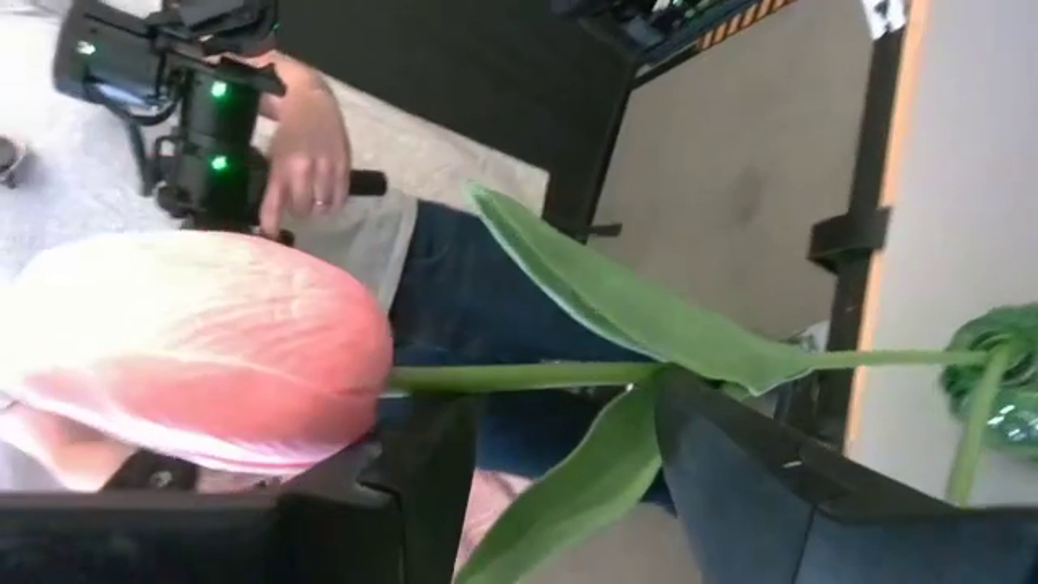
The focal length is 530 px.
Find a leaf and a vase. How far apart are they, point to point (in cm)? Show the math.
Leaf: at (568, 485), depth ≈ 10.9 cm
Vase: at (1006, 365), depth ≈ 19.1 cm
Offset across the image ≈ 16.9 cm
Depth offset = 19.1 - 10.9 = 8.2 cm
Straight-line distance = sqrt(offset across the image^2 + depth offset^2) = sqrt(16.9^2 + 8.2^2) = 18.8 cm
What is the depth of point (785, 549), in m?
0.063
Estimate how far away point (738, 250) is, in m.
1.530
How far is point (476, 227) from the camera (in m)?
0.766
